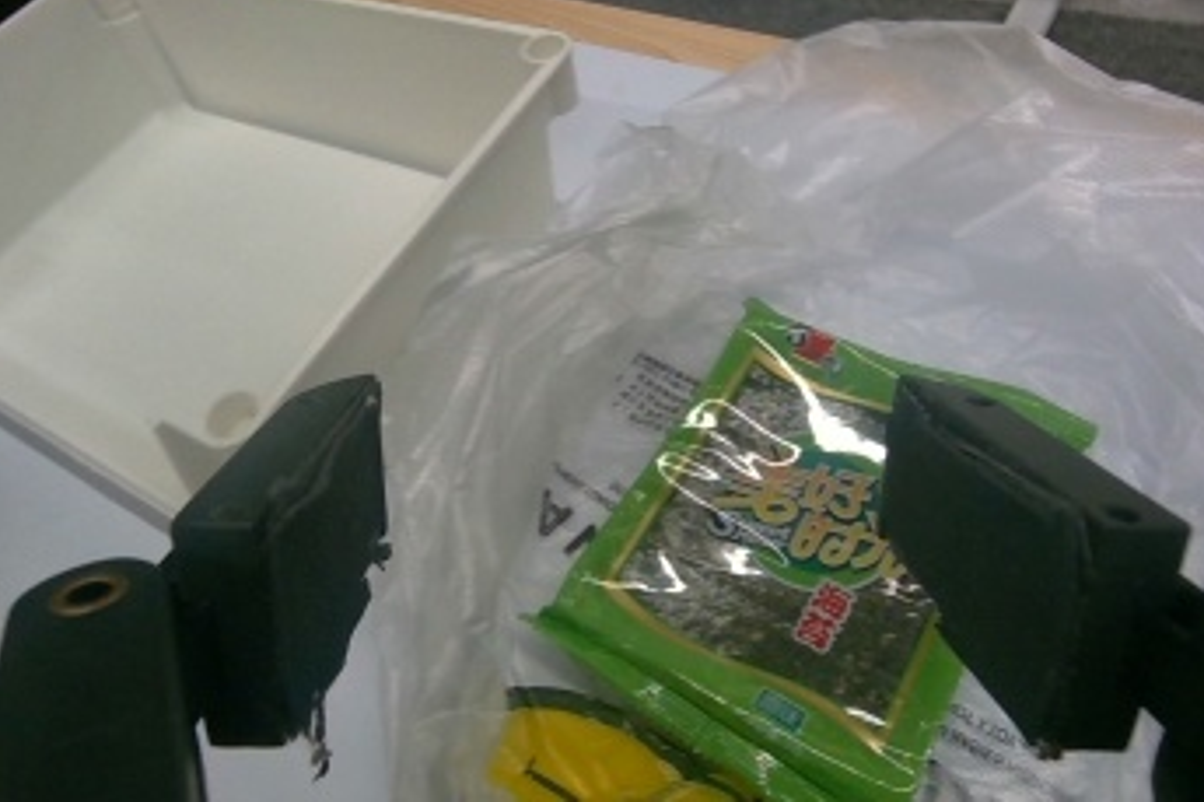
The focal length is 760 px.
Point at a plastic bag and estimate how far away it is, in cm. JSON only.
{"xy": [985, 208], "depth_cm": 23.4}
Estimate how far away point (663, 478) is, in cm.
23.7
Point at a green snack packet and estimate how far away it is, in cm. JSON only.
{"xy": [743, 611], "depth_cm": 21.5}
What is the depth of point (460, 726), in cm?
15.5
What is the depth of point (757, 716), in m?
0.197
